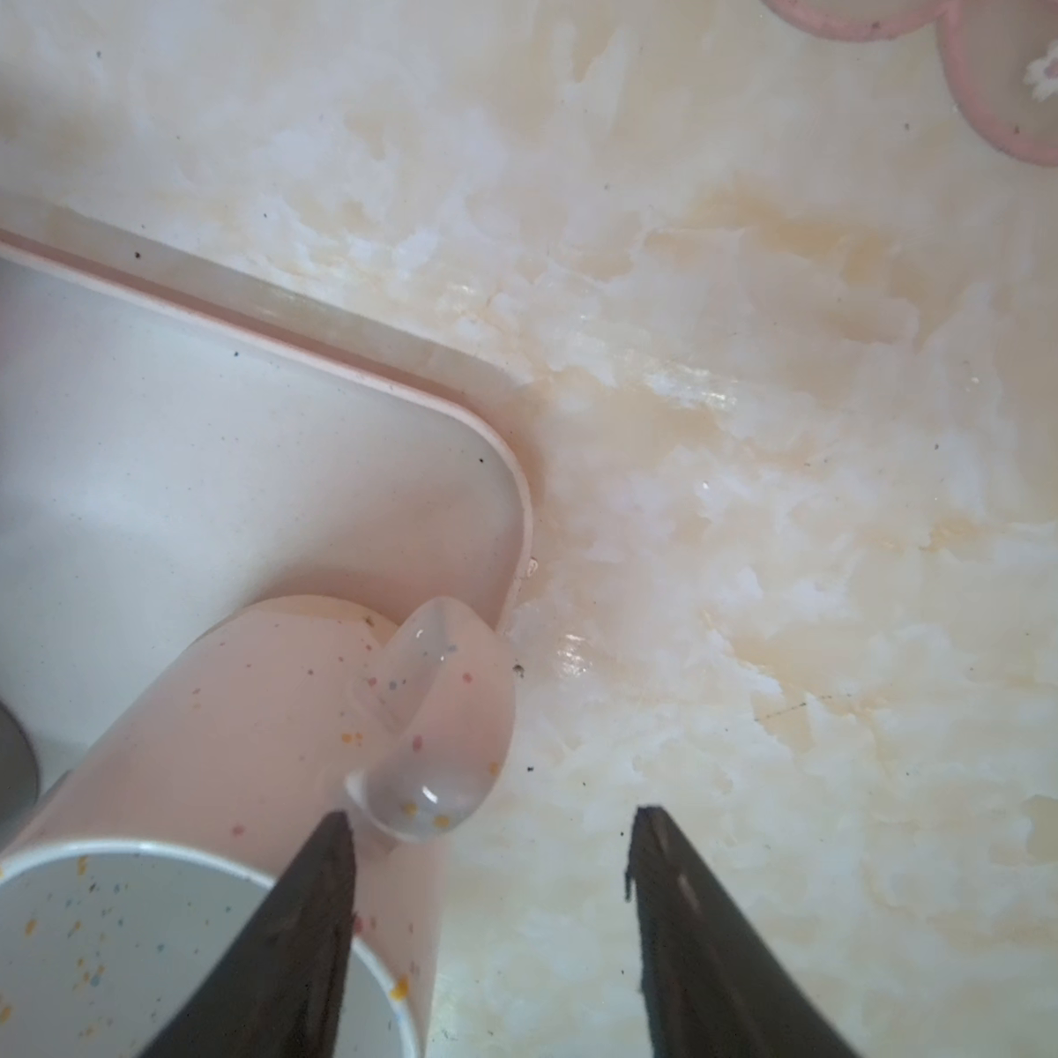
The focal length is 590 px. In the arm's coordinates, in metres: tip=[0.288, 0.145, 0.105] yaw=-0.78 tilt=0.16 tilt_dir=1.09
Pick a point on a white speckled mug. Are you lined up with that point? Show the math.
White speckled mug: at (92, 979)
Spot straight below the gripper: (488, 786)
Error right in the image ~ -0.087 m
Error up in the image ~ -0.055 m
Image right, in the arm's axes = (cos(yaw), sin(yaw)) = (cos(-0.78), sin(-0.78)) = (0.711, -0.703)
Image up, in the arm's axes = (-sin(yaw), cos(yaw)) = (0.703, 0.711)
Move = error right * image right + error up * image up = -0.087 * (0.711, -0.703) + (-0.055) * (0.703, 0.711) = (-0.101, 0.022) m
Goal = tip + move = (0.288, 0.145) + (-0.101, 0.022) = (0.187, 0.167) m
Length of the move = sqrt((-0.101)**2 + 0.022**2) = 0.103 m
Lined up (within 0.02 m)? 0.103 >= 0.02, so no
